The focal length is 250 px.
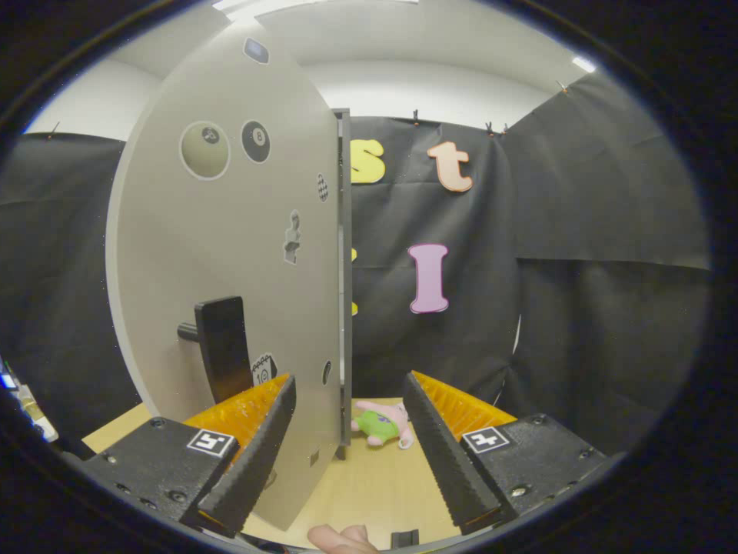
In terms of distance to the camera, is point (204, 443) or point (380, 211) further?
point (380, 211)

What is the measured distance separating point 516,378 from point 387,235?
3.282 feet

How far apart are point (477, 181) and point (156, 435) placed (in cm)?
128.7

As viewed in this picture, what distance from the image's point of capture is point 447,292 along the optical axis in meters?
1.051

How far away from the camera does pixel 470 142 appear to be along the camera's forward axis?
1026mm

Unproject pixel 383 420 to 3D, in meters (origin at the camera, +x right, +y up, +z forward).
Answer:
(0.056, -0.469, 0.614)

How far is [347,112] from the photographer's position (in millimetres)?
418

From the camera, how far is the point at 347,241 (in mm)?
444

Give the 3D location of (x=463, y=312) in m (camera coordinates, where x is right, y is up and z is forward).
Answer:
(0.426, -0.177, 1.060)

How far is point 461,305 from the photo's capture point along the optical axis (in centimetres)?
105.8

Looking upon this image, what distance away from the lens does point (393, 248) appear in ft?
3.420

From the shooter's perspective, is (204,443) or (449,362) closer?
(204,443)

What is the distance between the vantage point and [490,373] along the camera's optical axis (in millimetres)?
1073

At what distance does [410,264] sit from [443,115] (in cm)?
95.4

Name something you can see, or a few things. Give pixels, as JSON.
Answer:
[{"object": "light wooden tabletop", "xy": [364, 484]}, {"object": "pale grey shoe cabinet door", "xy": [226, 253]}, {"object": "black block-shaped handle", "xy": [223, 346]}, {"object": "black cloth wall", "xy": [572, 292]}]

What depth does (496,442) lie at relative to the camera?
0.216 feet

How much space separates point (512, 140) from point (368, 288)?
1133 mm

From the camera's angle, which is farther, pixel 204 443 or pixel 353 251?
pixel 353 251
